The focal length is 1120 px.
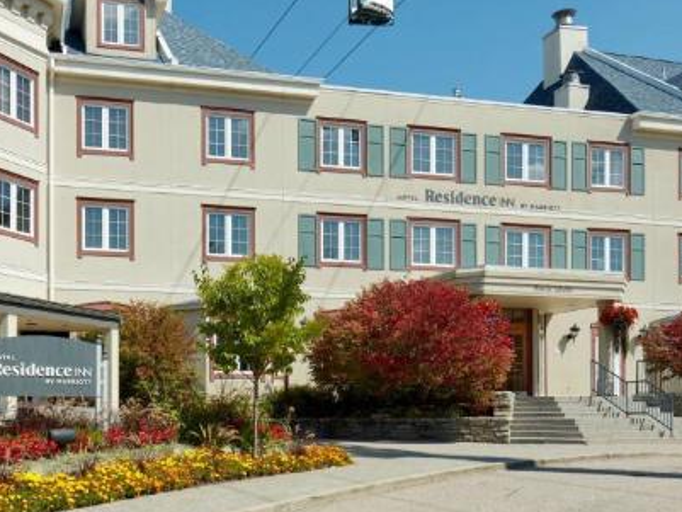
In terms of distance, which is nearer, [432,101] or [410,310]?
[410,310]

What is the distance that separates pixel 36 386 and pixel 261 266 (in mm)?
4088

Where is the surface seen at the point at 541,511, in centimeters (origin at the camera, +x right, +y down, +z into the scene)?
(238, 305, 1387)

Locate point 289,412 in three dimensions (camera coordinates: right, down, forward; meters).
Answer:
(-1.20, 3.57, 25.86)

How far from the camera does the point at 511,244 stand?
33043mm

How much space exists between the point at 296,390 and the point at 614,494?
12.7 m

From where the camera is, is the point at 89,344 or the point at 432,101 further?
the point at 432,101

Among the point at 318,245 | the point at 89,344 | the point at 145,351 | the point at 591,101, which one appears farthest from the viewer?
the point at 591,101

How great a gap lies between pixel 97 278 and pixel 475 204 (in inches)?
445

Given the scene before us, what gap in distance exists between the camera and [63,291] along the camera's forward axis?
26738 mm

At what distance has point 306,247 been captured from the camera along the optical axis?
30105 mm

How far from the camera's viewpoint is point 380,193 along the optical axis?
31.3 m

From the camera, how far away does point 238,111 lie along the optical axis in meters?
29.5

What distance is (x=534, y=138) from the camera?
110 ft

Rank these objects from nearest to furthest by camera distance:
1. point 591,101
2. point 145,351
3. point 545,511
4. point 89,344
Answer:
point 545,511 → point 89,344 → point 145,351 → point 591,101

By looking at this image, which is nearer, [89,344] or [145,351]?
[89,344]

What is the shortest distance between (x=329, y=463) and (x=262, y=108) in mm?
13539

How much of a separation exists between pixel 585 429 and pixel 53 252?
43.6 feet

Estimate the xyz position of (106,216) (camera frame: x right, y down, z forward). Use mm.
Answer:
(-5875, -981, 27573)

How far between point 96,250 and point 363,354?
23.7 feet

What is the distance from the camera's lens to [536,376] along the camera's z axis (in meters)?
32.5

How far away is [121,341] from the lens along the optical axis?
24.5 metres

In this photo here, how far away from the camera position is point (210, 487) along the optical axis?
50.8ft
